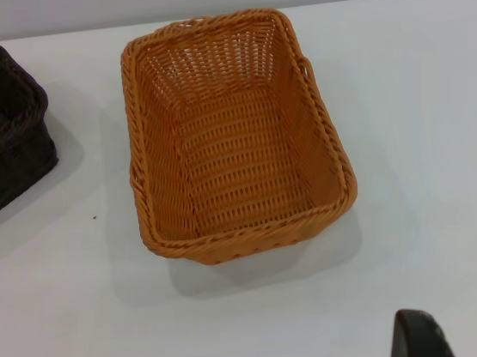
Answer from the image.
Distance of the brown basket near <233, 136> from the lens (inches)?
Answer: approx. 23.6 in
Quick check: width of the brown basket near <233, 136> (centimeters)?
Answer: approx. 19.1 cm
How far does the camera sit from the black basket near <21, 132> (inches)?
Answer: approx. 21.0 in
